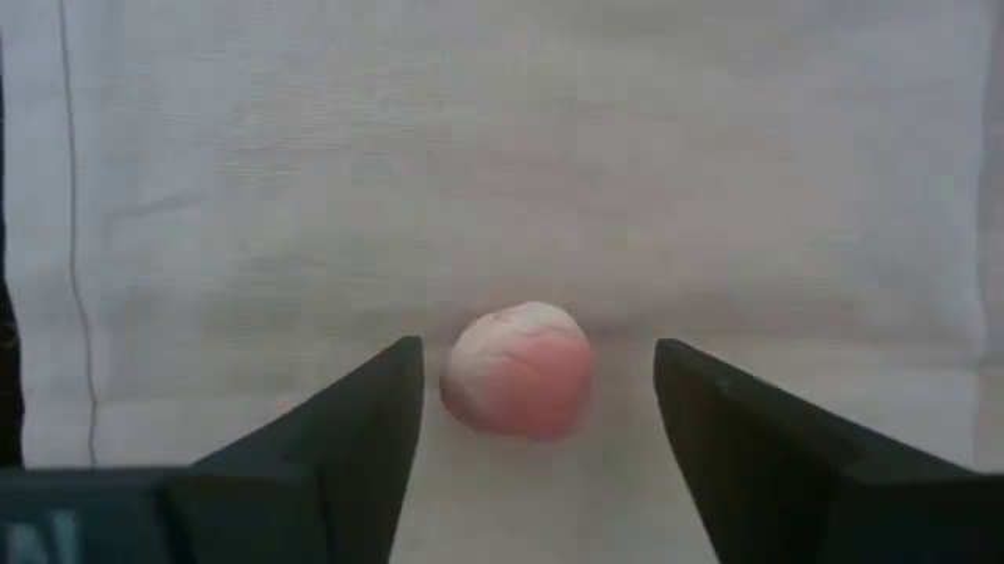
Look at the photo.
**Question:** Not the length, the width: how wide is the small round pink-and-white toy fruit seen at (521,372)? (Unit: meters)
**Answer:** Somewhere near 0.029 meters.

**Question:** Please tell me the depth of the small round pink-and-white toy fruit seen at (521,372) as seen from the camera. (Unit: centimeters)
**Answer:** Roughly 9.9 centimeters from the viewpoint.

